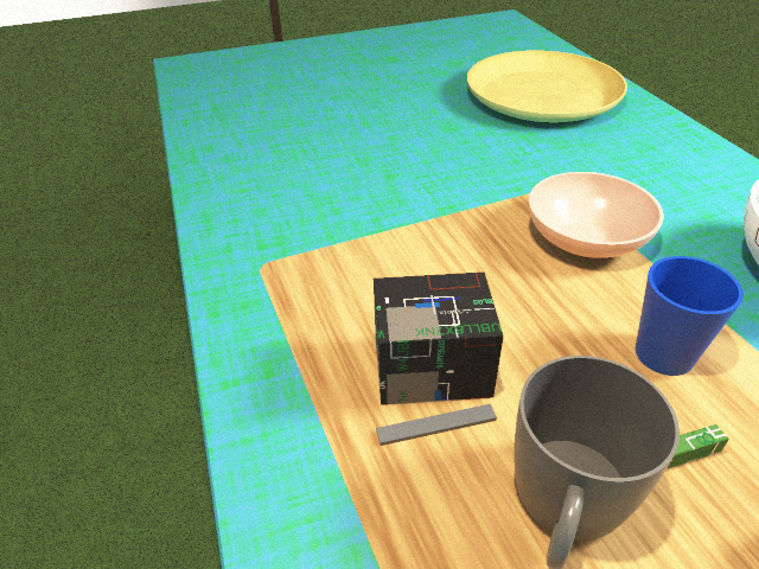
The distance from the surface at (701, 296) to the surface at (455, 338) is 8 inches.
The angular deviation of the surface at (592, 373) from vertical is 2°.
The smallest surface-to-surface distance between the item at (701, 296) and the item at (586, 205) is 3 inches.
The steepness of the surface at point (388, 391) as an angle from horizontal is 90°.
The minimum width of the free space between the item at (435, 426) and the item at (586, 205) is 7 inches.
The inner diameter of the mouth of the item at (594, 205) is 5 inches.
